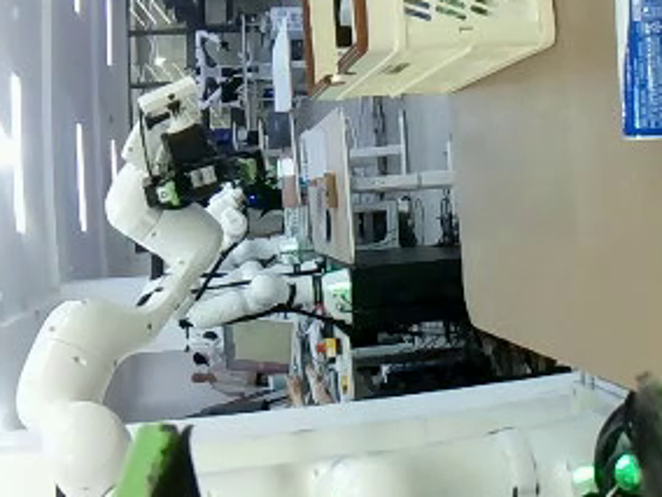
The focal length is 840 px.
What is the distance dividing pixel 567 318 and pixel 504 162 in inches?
9.19

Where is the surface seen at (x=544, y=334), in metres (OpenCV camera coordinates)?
(0.235, 0.098, 0.909)

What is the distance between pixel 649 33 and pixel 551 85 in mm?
268

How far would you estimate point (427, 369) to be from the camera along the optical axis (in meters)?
3.517

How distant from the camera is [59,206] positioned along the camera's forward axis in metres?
5.015

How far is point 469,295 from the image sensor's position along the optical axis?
1.156 meters

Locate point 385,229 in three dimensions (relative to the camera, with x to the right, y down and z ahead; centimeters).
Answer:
(25.9, -8.8, 400.1)

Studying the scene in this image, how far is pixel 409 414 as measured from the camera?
1772 mm

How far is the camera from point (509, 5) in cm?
79.4

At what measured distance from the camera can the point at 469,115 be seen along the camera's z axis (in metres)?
1.091

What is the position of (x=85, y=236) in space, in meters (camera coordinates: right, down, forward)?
(-1.565, -0.059, 5.187)

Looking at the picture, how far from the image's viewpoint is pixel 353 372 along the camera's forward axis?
315.2 cm

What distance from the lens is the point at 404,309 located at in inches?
127.04

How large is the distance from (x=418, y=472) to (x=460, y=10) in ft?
1.698

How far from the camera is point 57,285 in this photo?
495.3 centimetres
